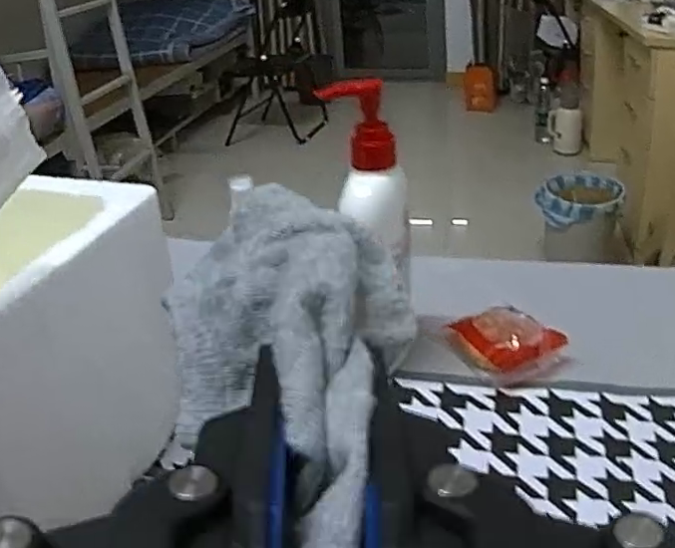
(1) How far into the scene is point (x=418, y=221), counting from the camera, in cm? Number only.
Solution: 223.3
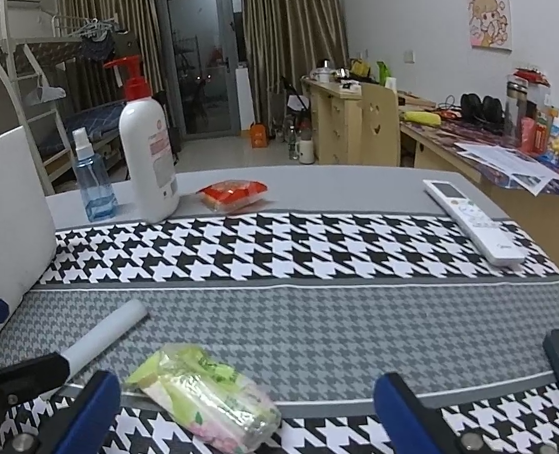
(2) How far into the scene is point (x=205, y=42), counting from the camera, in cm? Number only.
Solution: 336.7
